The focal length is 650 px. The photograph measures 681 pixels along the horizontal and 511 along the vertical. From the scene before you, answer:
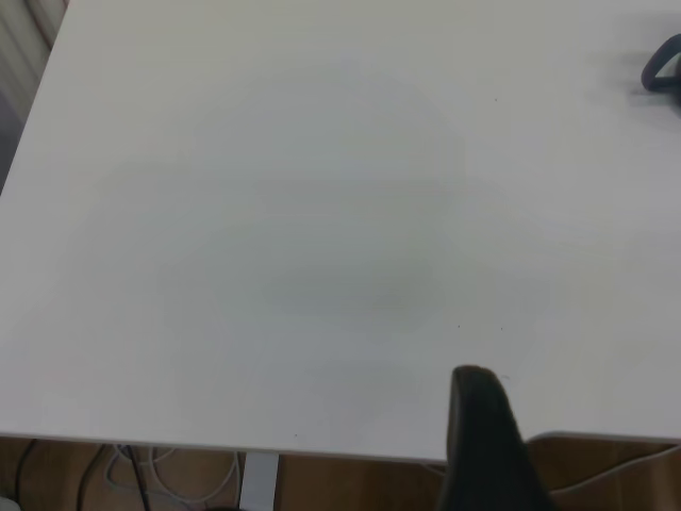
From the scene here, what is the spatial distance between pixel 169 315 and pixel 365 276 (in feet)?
0.503

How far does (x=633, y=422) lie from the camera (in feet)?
1.485

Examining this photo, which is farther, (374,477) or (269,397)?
(374,477)

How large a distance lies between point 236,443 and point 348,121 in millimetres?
290

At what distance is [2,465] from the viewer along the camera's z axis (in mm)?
1230

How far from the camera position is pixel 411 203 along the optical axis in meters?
0.537

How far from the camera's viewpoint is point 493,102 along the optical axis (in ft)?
1.906

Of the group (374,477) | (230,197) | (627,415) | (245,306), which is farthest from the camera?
(374,477)

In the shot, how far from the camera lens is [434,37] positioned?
0.618 m

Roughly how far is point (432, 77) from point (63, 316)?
375mm

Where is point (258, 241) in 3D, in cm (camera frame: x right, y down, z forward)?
(-7.3, -1.8, 52.7)

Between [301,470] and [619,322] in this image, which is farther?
[301,470]

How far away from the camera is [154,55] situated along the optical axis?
0.621m

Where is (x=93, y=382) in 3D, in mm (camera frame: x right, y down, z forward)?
(-186, 87, 480)

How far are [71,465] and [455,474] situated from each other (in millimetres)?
1296

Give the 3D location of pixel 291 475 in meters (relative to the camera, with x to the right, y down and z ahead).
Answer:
(-0.100, 0.374, 1.153)

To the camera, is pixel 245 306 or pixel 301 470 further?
pixel 301 470

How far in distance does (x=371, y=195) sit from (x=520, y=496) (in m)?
0.468

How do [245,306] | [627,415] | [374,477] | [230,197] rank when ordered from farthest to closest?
[374,477]
[230,197]
[245,306]
[627,415]

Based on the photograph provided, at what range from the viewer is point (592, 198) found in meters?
0.532

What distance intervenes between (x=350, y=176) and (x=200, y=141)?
13.8 cm

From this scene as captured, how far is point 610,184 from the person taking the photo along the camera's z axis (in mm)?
538

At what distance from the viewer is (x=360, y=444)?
453 millimetres
